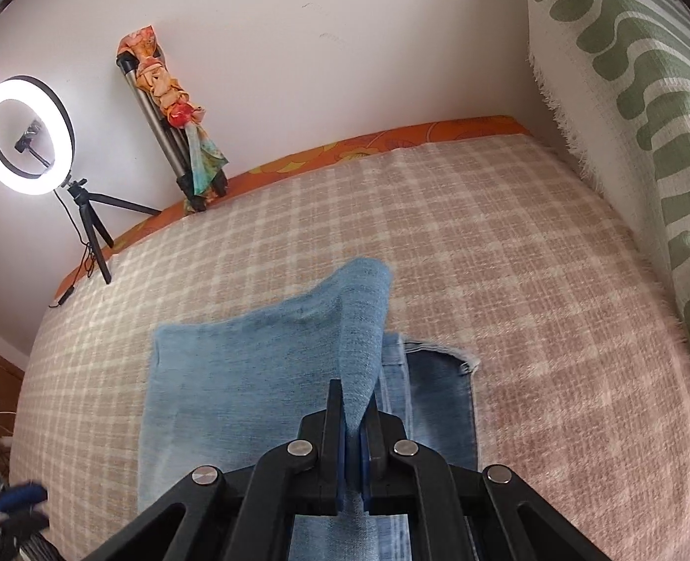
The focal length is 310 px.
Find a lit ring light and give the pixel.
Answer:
[26,135]

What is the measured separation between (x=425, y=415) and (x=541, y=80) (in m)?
0.437

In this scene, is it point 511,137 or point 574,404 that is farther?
point 511,137

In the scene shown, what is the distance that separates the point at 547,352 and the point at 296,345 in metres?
0.188

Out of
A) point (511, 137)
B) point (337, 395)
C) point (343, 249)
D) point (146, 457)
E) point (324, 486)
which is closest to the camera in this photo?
point (324, 486)

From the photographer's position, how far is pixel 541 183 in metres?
0.290

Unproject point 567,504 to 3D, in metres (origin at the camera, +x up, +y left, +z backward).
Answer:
(-0.142, -0.148, -0.116)

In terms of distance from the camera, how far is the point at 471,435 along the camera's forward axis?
147 mm

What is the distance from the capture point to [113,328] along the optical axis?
0.348 metres

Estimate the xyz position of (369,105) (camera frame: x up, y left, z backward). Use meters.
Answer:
(0.273, -0.037, -0.416)

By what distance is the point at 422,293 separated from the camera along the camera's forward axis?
247mm

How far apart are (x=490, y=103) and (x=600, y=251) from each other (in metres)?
0.323

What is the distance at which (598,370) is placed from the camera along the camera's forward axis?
163 millimetres

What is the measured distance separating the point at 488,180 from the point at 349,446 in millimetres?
327

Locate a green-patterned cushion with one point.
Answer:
(664,138)

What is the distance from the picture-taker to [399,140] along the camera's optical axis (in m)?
0.419

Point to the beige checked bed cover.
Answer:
(540, 281)

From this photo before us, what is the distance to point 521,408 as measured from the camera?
6.64 inches

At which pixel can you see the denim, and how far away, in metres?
(362, 331), 0.123 metres

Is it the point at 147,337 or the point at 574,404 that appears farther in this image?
the point at 147,337

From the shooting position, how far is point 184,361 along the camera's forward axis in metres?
0.235
